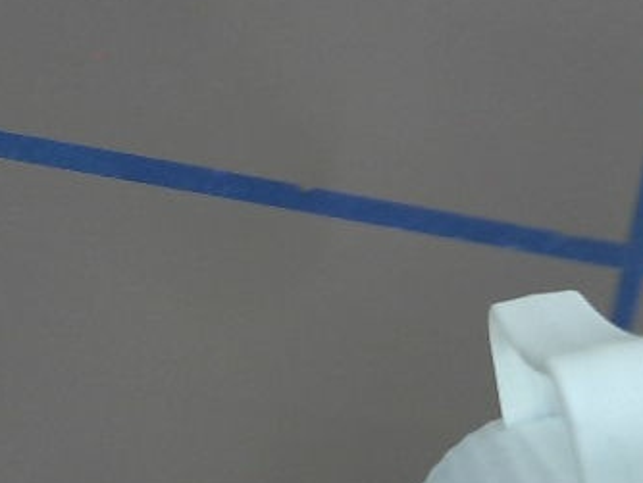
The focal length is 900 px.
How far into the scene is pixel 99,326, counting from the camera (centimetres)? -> 34.2
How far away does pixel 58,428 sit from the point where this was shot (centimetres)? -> 34.4
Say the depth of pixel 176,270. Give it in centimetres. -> 34.1
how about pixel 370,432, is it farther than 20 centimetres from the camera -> yes
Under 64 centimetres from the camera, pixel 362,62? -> yes
